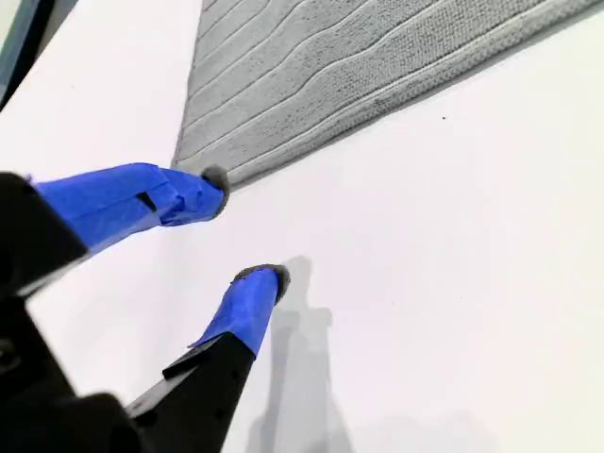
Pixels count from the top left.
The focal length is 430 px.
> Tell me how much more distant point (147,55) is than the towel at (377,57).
16.4 centimeters
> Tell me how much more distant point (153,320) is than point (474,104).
8.5 centimeters
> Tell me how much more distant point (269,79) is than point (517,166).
9.3 centimeters
